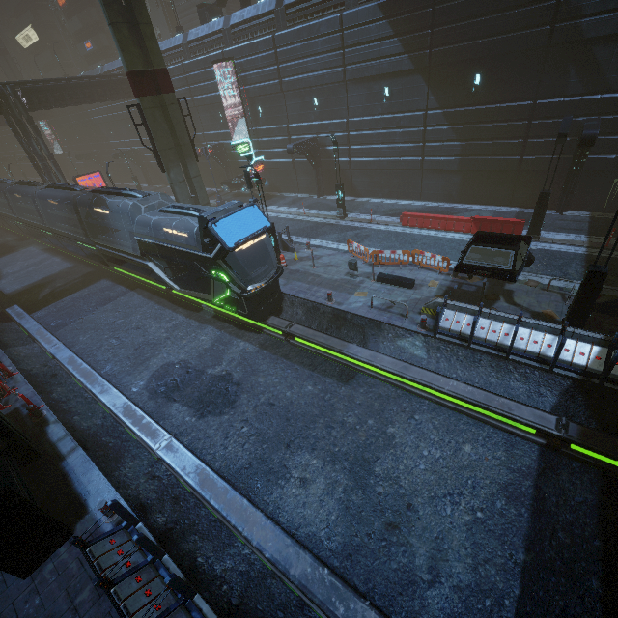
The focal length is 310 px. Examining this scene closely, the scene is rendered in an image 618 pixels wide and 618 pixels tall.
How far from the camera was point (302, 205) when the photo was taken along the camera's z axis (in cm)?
2730

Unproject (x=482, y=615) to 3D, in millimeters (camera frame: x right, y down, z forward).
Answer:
(3633, 6426, 6477)

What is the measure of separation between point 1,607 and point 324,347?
10.8 m

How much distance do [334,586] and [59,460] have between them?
901cm

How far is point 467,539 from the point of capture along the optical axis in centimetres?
754

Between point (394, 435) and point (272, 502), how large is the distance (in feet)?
13.9

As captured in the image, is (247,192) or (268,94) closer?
(268,94)

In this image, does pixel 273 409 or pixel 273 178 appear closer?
pixel 273 409

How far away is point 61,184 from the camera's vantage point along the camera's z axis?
2150cm

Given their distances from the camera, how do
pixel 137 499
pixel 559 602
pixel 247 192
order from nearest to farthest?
pixel 559 602, pixel 137 499, pixel 247 192

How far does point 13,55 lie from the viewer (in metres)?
77.4

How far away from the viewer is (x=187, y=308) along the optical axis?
710 inches

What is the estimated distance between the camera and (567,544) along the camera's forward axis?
23.6 feet

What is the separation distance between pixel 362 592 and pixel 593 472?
22.5 feet

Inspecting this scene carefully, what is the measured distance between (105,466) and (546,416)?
43.9 ft

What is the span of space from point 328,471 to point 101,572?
573cm

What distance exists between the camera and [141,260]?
17031 mm

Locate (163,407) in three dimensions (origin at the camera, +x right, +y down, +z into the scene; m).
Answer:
(-5.77, 3.89, 12.27)

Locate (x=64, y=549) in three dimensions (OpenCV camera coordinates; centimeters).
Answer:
(-602, 593, 761)

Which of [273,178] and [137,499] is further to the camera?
[273,178]

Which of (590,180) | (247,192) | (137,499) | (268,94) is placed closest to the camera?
(137,499)

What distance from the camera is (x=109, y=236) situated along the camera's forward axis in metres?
20.1

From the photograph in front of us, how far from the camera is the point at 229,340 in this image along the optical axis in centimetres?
1509
